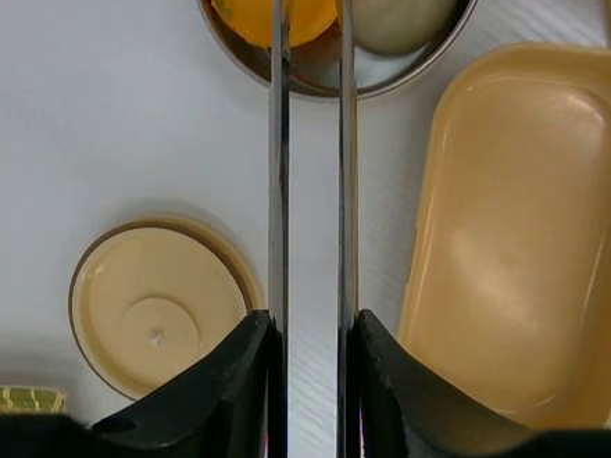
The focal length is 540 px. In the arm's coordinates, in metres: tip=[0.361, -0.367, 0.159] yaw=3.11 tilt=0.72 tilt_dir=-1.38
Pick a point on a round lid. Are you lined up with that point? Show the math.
Round lid: pixel (156, 297)
Where the gripper would land if lowered straight down: (364, 243)
Error right in the picture ≈ -0.115 m
Error up in the picture ≈ -0.032 m
Picture right, in the arm's axes = (cos(yaw), sin(yaw)) = (cos(3.11), sin(3.11)) = (-1.000, 0.032)
Picture up, in the arm's axes = (-sin(yaw), cos(yaw)) = (-0.032, -1.000)
Move = error right × picture right + error up × picture up = -0.115 × (-1.000, 0.032) + (-0.032) × (-0.032, -1.000) = (0.116, 0.028) m
New position = tip + move = (0.361, -0.367) + (0.116, 0.028) = (0.477, -0.339) m
Length of the move = √(0.116² + 0.028²) = 0.119 m
Lined up (within 0.02 m)? 0.119 ≥ 0.02, so no
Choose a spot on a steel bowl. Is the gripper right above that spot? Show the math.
Steel bowl: pixel (320, 64)
Where the gripper would land if lowered straight down: (364, 243)
Error right in the picture ≈ -0.021 m
Error up in the picture ≈ 0.088 m
Picture right, in the arm's axes = (cos(yaw), sin(yaw)) = (cos(3.11), sin(3.11)) = (-1.000, 0.032)
Picture up, in the arm's axes = (-sin(yaw), cos(yaw)) = (-0.032, -1.000)
Move = error right × picture right + error up × picture up = -0.021 × (-1.000, 0.032) + 0.088 × (-0.032, -1.000) = (0.018, -0.089) m
New position = tip + move = (0.361, -0.367) + (0.018, -0.089) = (0.379, -0.456) m
Length of the move = √(0.018² + (-0.089)²) = 0.091 m
Lined up (within 0.02 m)? 0.091 ≥ 0.02, so no
